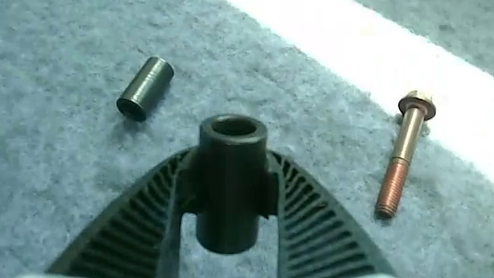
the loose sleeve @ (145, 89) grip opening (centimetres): 1.7
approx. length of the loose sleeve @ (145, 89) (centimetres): 3.7
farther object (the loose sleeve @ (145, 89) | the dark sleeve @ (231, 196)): loose sleeve
